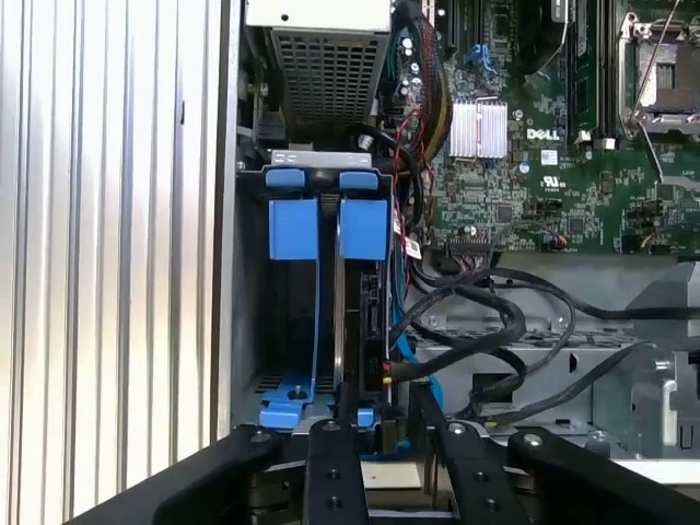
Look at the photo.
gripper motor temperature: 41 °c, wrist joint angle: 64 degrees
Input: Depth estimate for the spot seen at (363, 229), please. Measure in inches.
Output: Roughly 7.5 in.
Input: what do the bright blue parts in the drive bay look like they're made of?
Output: they look like they're made of plastic.
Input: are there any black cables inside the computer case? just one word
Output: yes
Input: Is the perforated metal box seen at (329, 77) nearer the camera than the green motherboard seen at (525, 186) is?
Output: Yes.
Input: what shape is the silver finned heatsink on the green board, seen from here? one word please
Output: square
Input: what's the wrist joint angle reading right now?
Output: the wrist joint angle is 64 degrees.
